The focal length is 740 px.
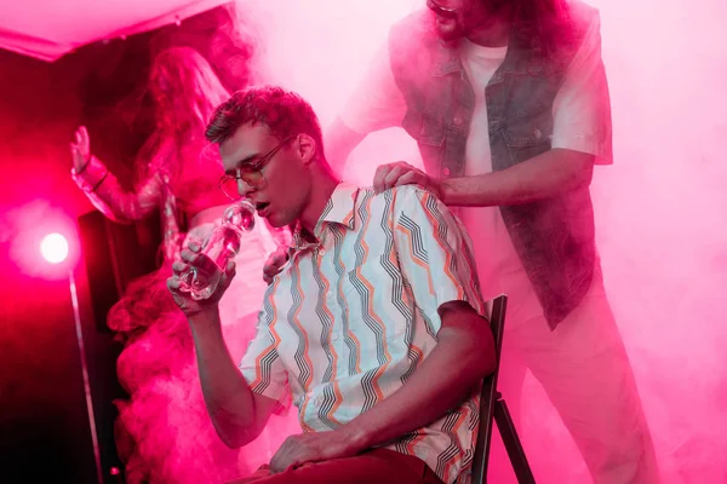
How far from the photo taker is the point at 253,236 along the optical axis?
9.52 feet

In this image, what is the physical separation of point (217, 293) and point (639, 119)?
1299mm

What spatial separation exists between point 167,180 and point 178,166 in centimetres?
8

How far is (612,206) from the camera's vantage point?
215cm

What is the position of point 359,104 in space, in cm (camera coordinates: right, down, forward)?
(-1, -46, 250)

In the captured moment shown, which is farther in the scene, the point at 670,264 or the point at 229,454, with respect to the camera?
the point at 229,454

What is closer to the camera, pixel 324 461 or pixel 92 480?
pixel 324 461

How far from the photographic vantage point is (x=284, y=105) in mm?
1792

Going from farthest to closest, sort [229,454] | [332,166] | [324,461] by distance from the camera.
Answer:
[229,454] > [332,166] > [324,461]

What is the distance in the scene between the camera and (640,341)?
2.10 m

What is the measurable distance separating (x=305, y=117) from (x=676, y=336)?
1181mm

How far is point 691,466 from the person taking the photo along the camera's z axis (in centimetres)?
201

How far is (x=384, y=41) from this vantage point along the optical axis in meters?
2.51

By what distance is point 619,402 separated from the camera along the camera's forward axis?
6.73 ft

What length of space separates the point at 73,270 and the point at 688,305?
251 cm

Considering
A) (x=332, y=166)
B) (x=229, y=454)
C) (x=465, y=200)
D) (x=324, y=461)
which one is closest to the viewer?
(x=324, y=461)

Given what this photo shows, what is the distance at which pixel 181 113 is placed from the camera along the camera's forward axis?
3.17m

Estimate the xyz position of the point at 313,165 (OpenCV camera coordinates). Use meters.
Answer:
(-0.12, -0.19, 1.79)

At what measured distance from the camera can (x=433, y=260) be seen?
4.86 ft

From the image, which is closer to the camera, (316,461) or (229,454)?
(316,461)

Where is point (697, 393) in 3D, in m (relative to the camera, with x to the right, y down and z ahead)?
(0.91, 0.41, 2.02)

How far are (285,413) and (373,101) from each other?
1.07 meters

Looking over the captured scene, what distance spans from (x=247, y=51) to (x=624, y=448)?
6.60 ft
